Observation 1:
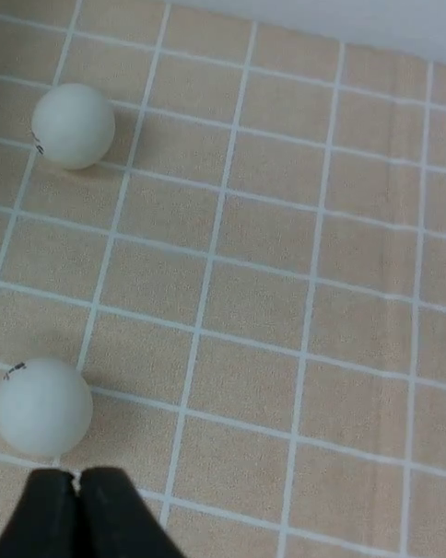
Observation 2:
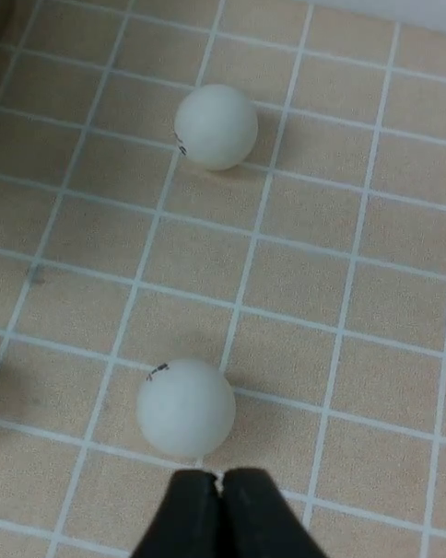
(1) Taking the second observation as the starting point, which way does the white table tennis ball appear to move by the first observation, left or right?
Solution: Left
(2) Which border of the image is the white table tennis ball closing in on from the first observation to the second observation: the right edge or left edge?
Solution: Right edge
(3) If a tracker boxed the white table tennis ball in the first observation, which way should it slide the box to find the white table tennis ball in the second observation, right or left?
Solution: Right
